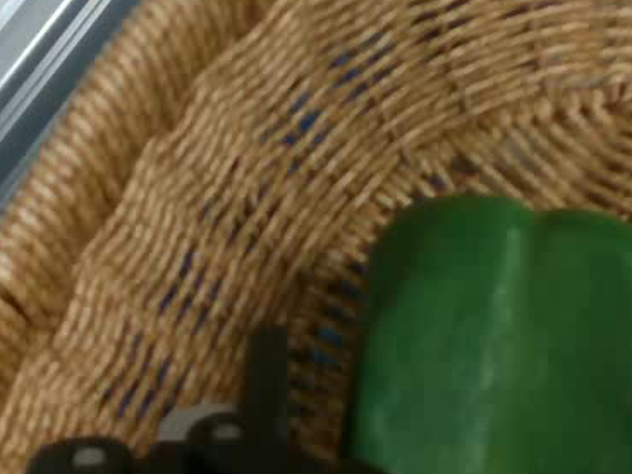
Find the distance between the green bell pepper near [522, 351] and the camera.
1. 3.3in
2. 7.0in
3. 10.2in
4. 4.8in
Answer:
2.
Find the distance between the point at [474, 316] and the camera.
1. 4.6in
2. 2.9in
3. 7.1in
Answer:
3.
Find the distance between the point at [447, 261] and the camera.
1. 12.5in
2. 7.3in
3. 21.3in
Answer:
2.
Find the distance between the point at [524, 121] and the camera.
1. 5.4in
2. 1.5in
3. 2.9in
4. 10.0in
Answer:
4.
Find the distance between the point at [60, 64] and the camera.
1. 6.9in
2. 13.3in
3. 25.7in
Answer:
2.
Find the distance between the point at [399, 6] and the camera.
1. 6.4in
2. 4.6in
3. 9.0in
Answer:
3.
